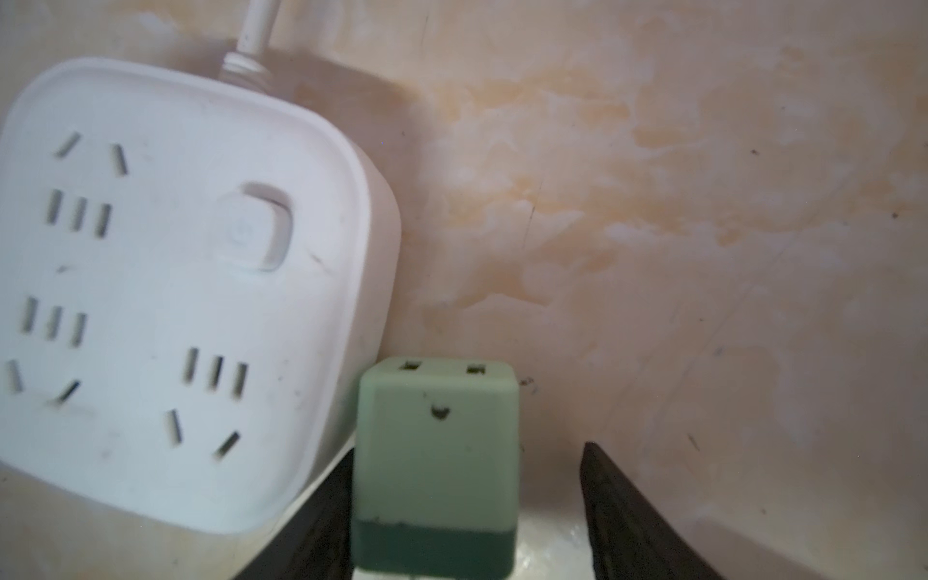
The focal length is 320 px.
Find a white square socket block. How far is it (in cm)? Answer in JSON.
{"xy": [201, 220], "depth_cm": 7.5}
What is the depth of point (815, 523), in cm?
9.6
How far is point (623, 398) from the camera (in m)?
0.10
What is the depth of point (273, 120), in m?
0.07
